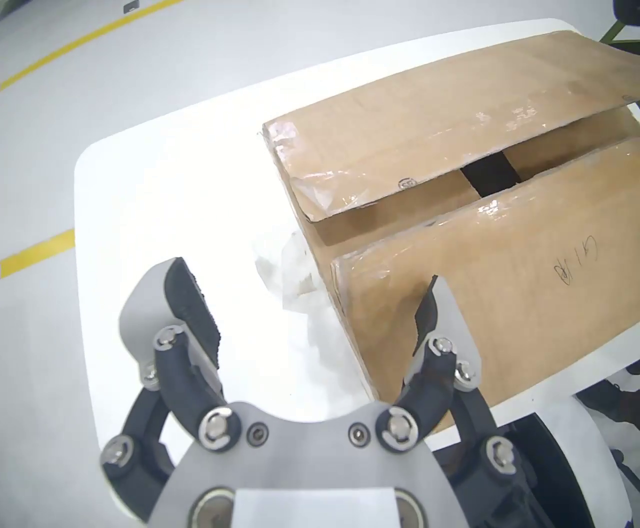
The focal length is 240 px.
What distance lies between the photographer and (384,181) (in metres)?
0.143

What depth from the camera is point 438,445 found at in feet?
0.901

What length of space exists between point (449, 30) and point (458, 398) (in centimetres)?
183.1

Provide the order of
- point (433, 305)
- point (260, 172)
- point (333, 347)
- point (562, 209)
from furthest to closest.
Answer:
point (260, 172), point (333, 347), point (562, 209), point (433, 305)

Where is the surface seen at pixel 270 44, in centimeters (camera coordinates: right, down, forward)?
(-22.2, -117.9, 120.7)

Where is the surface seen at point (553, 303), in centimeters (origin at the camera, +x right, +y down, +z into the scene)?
(15.7, 2.4, 14.5)

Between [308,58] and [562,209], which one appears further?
[308,58]

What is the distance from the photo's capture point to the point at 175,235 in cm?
34.8

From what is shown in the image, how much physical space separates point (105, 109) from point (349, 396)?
1764 millimetres

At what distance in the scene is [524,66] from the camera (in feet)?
0.541

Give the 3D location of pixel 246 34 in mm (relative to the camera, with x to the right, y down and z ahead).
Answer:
(-358, -1272, 1232)

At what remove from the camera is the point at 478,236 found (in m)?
0.137

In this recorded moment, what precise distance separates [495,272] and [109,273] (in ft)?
1.508

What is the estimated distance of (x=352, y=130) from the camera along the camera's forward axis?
0.168 metres

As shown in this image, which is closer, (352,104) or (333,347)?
(352,104)

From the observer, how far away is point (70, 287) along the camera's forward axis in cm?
98.7

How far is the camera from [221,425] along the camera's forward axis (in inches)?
2.25

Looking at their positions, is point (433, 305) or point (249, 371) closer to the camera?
point (433, 305)

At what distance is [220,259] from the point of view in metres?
0.336

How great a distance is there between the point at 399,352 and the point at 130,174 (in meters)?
0.466

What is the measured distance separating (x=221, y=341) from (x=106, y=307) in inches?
7.21

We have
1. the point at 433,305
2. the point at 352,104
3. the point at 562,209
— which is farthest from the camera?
the point at 352,104

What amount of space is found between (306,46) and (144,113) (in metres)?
0.909
